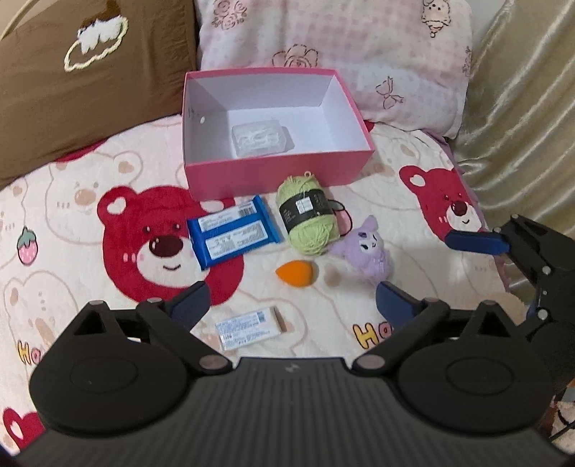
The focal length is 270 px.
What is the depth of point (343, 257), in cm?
42.5
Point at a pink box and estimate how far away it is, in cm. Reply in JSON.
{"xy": [312, 104], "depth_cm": 54.6}
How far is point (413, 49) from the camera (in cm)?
44.4
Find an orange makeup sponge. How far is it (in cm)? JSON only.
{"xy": [296, 273], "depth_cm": 37.5}
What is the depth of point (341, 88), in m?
0.454
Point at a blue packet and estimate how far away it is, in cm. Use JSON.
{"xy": [220, 235], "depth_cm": 39.0}
